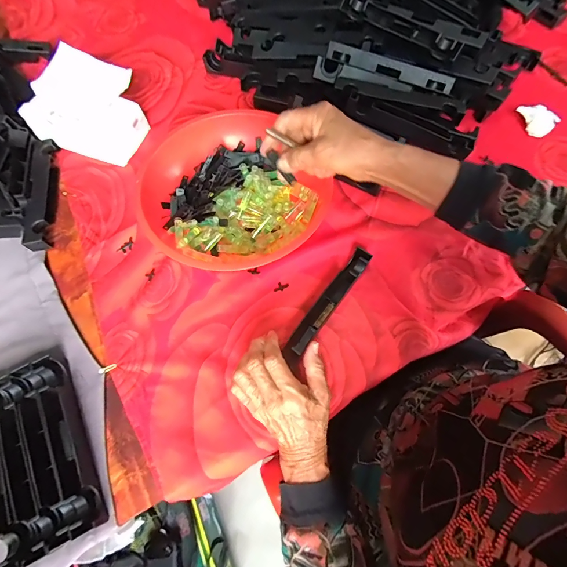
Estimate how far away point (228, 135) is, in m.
0.417
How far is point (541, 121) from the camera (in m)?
0.529
